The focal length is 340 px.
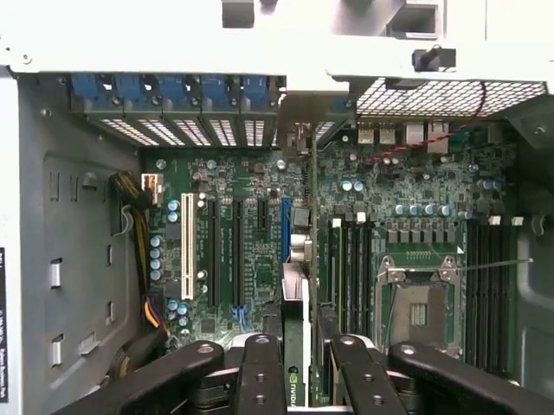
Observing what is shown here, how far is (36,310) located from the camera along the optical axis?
15.1cm

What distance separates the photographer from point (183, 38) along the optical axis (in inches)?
5.34

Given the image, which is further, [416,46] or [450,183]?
[450,183]

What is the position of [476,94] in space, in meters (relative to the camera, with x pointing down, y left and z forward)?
(-0.073, -0.124, 0.209)

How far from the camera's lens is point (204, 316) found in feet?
0.937

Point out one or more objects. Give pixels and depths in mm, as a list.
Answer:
- gpu (294, 320): 137 mm

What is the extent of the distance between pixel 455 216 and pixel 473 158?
5.4cm

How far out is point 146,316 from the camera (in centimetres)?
25.4

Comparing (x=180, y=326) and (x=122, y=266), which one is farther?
(x=180, y=326)

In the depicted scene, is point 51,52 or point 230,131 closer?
point 51,52

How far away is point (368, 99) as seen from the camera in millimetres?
219

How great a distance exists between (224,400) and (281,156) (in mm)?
220

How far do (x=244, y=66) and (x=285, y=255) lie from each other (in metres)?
0.173

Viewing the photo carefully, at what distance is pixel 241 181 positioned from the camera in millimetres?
288

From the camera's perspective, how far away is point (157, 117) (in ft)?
0.613

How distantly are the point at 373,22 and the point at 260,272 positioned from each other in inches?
9.73

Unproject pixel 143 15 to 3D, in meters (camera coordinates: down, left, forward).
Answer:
(-0.174, 0.117, 0.298)

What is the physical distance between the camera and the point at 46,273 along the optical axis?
6.22 inches
